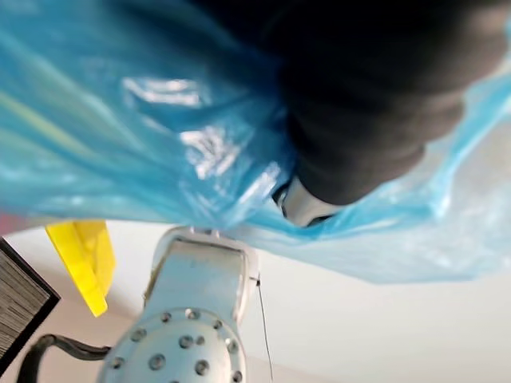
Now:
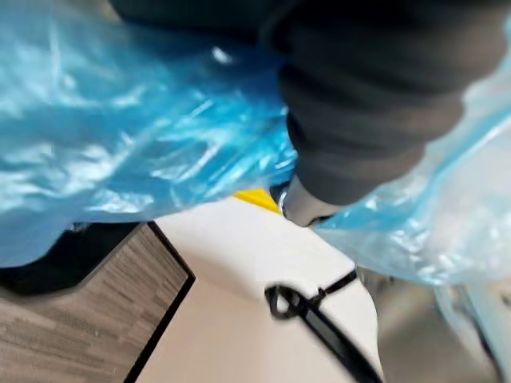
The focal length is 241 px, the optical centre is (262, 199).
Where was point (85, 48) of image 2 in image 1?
out of view
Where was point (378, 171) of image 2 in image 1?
on the gripper
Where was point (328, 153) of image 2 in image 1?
on the gripper
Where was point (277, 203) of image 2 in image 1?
on the gripper
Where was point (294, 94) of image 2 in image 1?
on the gripper
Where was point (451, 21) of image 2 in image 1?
on the gripper
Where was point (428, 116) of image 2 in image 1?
on the gripper
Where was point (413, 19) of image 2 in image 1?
on the gripper
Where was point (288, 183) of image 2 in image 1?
on the gripper
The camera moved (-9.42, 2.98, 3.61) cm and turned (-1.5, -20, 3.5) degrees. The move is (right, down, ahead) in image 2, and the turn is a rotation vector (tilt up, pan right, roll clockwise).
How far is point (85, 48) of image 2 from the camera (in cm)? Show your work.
In image 1: out of view, so can't triangulate
Estimated depth ≈ 5.6 cm
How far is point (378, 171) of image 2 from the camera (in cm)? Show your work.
In image 1: it moves with the camera, so can't triangulate
Estimated depth ≈ 6.7 cm
